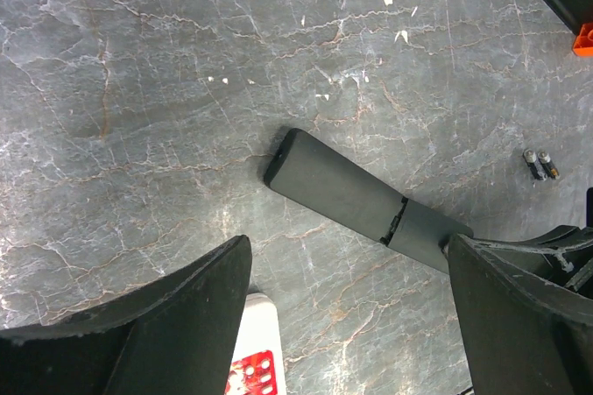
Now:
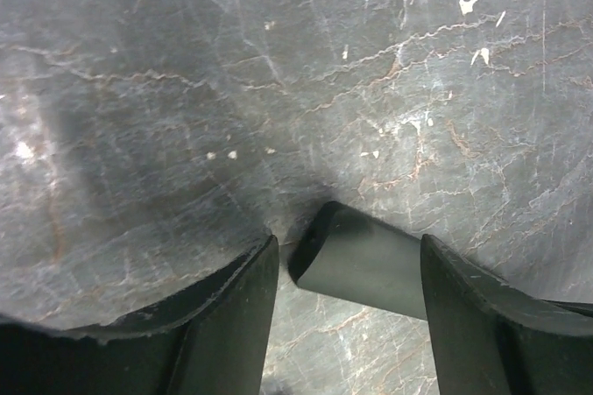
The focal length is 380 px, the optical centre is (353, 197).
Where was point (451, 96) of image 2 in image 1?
[381, 62]
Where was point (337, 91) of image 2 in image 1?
[298, 46]
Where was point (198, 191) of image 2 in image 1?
[200, 103]
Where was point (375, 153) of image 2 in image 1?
[326, 96]
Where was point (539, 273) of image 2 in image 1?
[469, 224]
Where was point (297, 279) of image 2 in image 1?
[269, 183]
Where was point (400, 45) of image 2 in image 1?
[341, 21]
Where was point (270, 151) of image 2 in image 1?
[251, 82]
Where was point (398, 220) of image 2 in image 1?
[346, 152]
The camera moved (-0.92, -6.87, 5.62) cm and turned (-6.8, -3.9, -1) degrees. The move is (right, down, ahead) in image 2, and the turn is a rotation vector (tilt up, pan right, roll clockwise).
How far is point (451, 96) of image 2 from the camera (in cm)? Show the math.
In image 1: (381, 62)
Lens distortion: small
Without the rotation = (381, 62) rotated by (6.8, 3.9, 1) degrees = (412, 8)
Parallax in y = 8 - 96 = -88 px
Pixels from centre = 8 - 197 = -189 px
Depth = (focal length · move down - pixels from centre · move ahead) / parallax = (380 · (-6.87) - (-189) · 5.62) / (-88) = (-2610.6 - (-1062.18)) / (-88) = -1548.42 / (-88) = 17.6 cm
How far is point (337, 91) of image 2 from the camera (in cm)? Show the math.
In image 1: (298, 46)
Lens distortion: small
Without the rotation = (298, 46) rotated by (6.8, 3.9, 1) degrees = (325, -8)
Parallax in y = -8 - 91 = -99 px
Pixels from centre = -8 - 197 = -205 px
Depth = (focal length · move down - pixels from centre · move ahead) / parallax = (380 · (-6.87) - (-205) · 5.62) / (-99) = (-2610.6 - (-1152.1)) / (-99) = -1458.5 / (-99) = 14.7 cm
